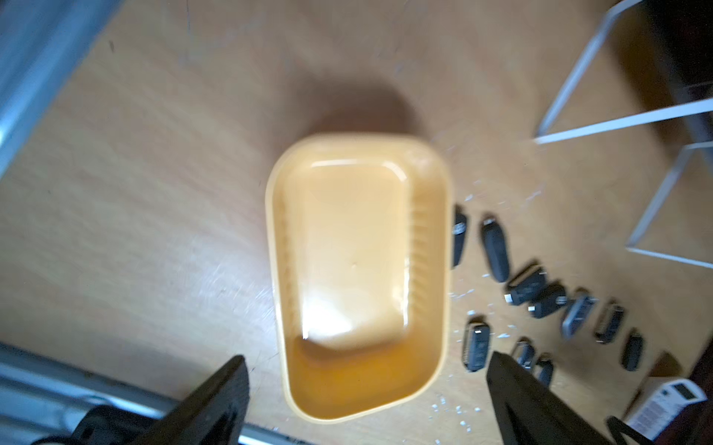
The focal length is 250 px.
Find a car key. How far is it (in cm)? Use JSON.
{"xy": [523, 288], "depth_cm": 35.8}
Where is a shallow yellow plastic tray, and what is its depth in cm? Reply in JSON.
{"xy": [360, 203], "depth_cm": 28.0}
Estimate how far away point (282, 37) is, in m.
0.232
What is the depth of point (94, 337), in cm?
22.7
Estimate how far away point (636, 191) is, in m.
0.421
